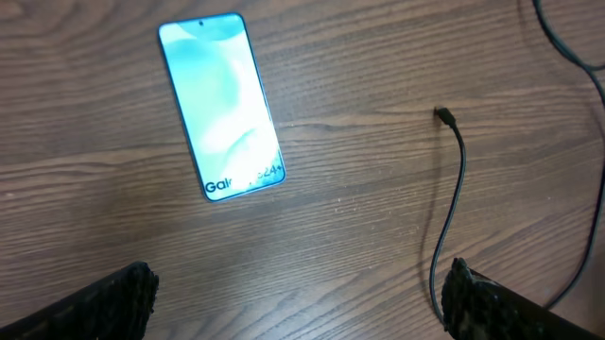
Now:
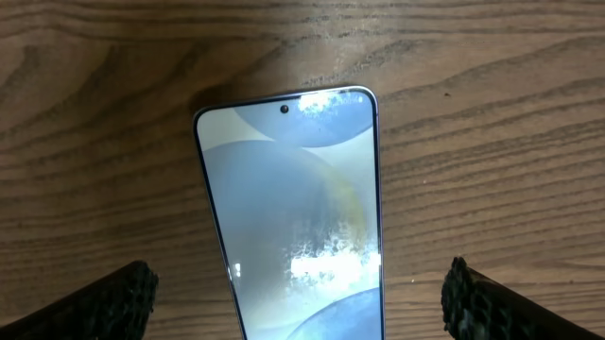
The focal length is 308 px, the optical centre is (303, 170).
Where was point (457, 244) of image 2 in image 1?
[310, 100]
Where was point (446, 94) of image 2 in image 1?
[280, 20]
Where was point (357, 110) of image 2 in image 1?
[236, 22]
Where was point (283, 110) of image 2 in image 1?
[200, 24]
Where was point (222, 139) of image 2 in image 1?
[173, 38]
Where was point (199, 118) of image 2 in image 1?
[160, 27]
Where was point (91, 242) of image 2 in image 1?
[99, 105]
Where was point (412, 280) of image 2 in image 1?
[291, 125]
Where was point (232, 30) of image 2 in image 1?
out of view
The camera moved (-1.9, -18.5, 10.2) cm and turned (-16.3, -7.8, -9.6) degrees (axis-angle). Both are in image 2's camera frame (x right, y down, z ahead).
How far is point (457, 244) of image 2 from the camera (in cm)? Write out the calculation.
In image 1: (310, 100)
Lens distortion: small
Corrected for the turn = (310, 100) rotated by (16.3, 7.8, 9.6) degrees = (377, 3)
Parallax in y = 3 - 244 = -241 px
Pixels from centre = 3 - 170 = -167 px
Depth = (focal length * move down - pixels from centre * move ahead) / parallax = (308 * (-18.5) - (-167) * 10.2) / (-241) = (-5698 - (-1703.4)) / (-241) = -3994.6 / (-241) = 16.6 cm
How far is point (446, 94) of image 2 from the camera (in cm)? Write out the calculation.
In image 1: (280, 20)
Lens distortion: small
Corrected for the turn = (280, 20) rotated by (16.3, 7.8, 9.6) degrees = (361, -109)
Parallax in y = -109 - 94 = -203 px
Pixels from centre = -109 - 170 = -279 px
Depth = (focal length * move down - pixels from centre * move ahead) / parallax = (308 * (-18.5) - (-279) * 10.2) / (-203) = (-5698 - (-2845.8)) / (-203) = -2852.2 / (-203) = 14.1 cm
